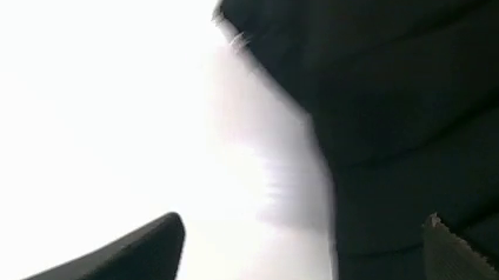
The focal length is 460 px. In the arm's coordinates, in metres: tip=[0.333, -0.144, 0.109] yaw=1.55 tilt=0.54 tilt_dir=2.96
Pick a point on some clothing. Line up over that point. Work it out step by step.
Clothing: pixel (481, 42)
Spot straight below the gripper: (291, 139)
Gap right in the image ≈ 0.079 m
Gap up in the image ≈ 0.051 m
Image right, in the arm's axes = (cos(yaw), sin(yaw)) = (cos(1.55), sin(1.55)) = (0.021, 1.000)
Image up, in the arm's axes = (-sin(yaw), cos(yaw)) = (-1.000, 0.021)
Move = gap right × image right + gap up × image up = 0.079 × (0.021, 1.000) + 0.051 × (-1.000, 0.021) = (-0.049, 0.080) m
Goal = tip + move = (0.333, -0.144) + (-0.049, 0.080) = (0.284, -0.064) m
Length of the move = √((-0.049)² + 0.080²) = 0.094 m
Lined up already (within 0.02 m)? 0.094 ≥ 0.02, so no
